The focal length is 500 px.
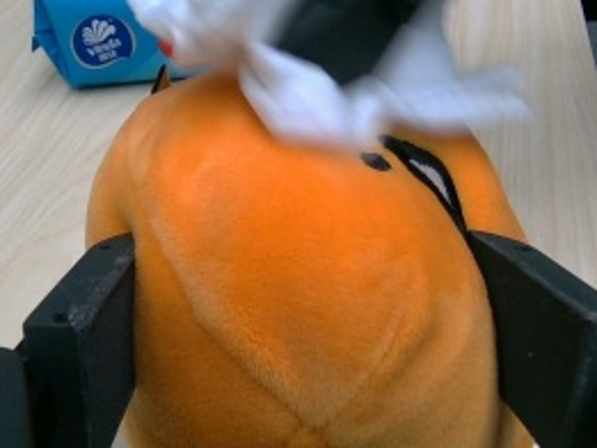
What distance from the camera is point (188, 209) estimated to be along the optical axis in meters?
0.073

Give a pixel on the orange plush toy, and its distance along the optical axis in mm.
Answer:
(293, 334), 68 mm

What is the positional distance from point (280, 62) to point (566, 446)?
7.2 centimetres

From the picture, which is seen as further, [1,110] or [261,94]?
[1,110]

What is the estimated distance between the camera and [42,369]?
62 mm

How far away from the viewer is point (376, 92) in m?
0.095

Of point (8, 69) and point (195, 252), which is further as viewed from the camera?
point (8, 69)

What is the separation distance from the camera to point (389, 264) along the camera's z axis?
2.81 inches

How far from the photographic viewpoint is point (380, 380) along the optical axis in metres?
0.068

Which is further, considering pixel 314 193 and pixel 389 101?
pixel 389 101

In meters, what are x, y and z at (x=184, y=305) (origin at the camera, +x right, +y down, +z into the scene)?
(-0.017, 0.012, 0.072)

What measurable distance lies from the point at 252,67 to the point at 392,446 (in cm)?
6.3

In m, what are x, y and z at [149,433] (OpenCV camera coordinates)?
(-0.024, 0.034, 0.078)

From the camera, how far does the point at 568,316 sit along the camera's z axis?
2.80 inches

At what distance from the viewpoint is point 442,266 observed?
77mm

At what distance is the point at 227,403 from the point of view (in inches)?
2.77

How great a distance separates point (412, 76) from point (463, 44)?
0.242 metres
